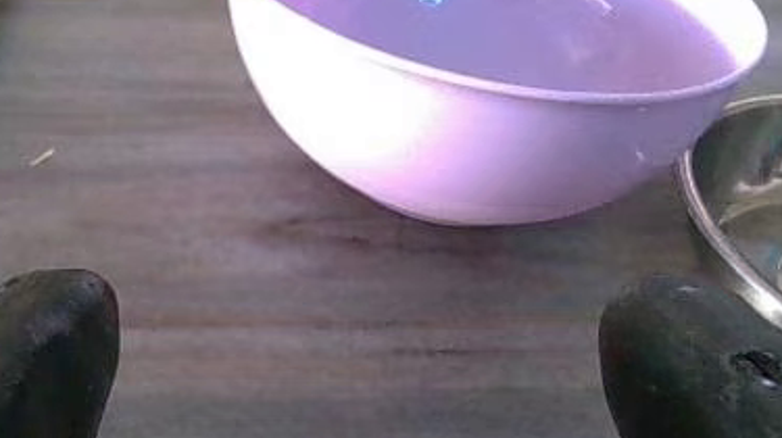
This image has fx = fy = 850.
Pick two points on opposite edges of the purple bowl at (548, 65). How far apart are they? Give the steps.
True size ≈ 11.3 cm
Edge pixels: (232, 24), (732, 90)
Size in the image = sqrt((732 - 232)^2 + (90 - 24)^2) = 504 px
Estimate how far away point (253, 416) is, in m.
0.177
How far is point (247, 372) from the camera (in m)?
0.186
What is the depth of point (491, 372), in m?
0.195
